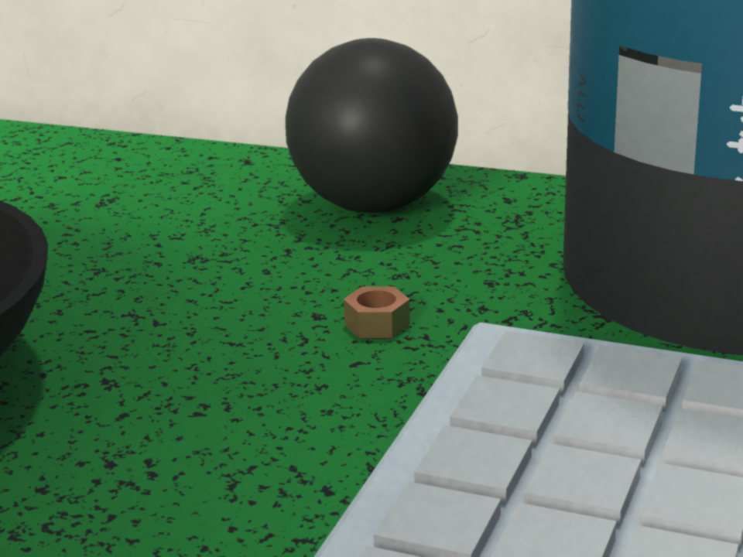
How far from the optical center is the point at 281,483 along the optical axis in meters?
0.275

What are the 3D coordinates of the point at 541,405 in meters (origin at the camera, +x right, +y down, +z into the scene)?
(0.031, 0.023, 0.264)

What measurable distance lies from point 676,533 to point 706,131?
100 millimetres

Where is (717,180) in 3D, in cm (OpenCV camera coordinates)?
(7.1, -2.0, 30.0)

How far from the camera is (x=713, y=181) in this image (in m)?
0.301

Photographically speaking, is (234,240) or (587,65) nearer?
(587,65)

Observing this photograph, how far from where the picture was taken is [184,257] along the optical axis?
36.8 centimetres

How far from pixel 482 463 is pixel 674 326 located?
0.288 feet

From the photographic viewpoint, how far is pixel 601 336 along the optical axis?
0.324m

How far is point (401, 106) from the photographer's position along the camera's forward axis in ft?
1.194

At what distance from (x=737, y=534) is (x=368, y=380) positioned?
101 mm

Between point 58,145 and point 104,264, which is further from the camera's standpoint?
point 58,145

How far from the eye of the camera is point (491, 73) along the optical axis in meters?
0.779

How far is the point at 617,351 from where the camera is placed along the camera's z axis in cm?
28.2

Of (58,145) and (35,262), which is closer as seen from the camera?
(35,262)

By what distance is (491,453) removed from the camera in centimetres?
25.0

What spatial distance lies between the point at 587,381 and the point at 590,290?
0.066 metres

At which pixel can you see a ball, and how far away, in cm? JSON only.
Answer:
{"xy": [371, 125], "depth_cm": 36.3}
